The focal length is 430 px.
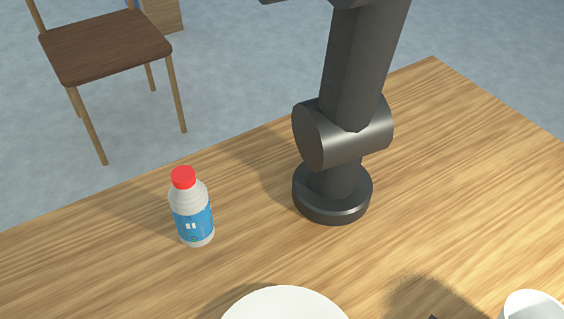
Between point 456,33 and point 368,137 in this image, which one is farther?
point 456,33

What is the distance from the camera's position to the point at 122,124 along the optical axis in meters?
2.082

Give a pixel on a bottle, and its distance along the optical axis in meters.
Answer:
(190,207), 0.543 meters

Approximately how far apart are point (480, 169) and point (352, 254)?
28.3cm

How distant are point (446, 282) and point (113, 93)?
6.767 ft

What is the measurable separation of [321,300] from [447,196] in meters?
0.278

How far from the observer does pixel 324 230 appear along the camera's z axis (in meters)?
0.631

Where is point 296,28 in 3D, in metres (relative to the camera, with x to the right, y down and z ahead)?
(0.090, -0.827, 2.701)

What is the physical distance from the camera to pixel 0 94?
7.318ft

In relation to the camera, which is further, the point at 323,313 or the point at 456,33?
the point at 456,33

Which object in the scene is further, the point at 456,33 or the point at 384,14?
the point at 456,33

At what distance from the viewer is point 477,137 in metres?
0.768

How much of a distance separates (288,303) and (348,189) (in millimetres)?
180

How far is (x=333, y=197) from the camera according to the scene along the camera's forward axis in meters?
0.621

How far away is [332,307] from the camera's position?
534mm

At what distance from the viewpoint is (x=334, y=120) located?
51.2 cm

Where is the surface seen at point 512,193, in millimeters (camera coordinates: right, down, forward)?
(366, 53, 682)

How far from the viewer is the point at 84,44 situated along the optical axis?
1.728 meters
